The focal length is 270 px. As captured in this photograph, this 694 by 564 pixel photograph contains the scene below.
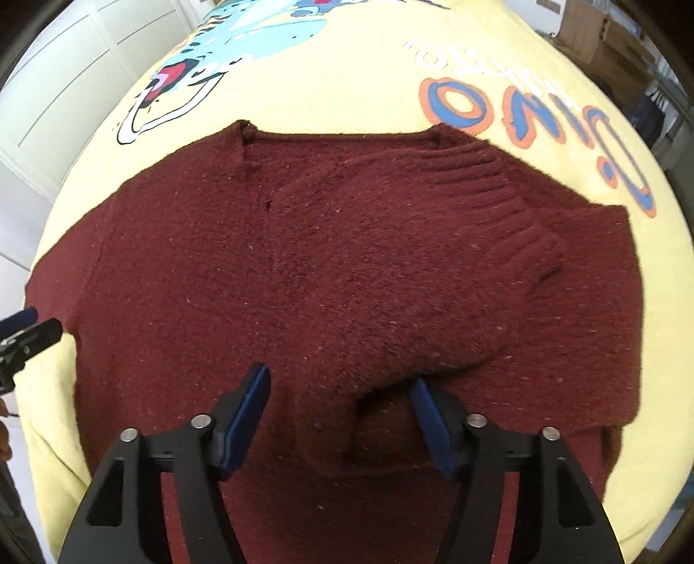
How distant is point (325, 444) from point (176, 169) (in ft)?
0.729

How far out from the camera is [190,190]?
162 millimetres

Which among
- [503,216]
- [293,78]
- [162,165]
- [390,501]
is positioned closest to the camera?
[390,501]

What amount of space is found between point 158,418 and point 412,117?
0.285 metres

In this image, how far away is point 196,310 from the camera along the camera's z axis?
5.25 inches

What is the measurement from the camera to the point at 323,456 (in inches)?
3.74

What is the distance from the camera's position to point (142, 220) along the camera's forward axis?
166mm

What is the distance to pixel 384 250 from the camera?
112mm

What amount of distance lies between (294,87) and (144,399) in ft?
1.022

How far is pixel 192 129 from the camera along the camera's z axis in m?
0.223

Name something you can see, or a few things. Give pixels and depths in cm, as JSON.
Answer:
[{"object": "neckline", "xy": [338, 137], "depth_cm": 17.2}]

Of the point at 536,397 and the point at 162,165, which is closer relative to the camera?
the point at 536,397

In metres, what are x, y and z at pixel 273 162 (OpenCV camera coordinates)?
(-0.049, -0.093, 0.168)

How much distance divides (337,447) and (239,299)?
8.8 centimetres

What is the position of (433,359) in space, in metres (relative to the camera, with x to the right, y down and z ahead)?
(0.033, 0.023, 0.091)

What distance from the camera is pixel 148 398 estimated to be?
12.2cm

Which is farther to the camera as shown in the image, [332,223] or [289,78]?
[289,78]

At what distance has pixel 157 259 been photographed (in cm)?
15.3
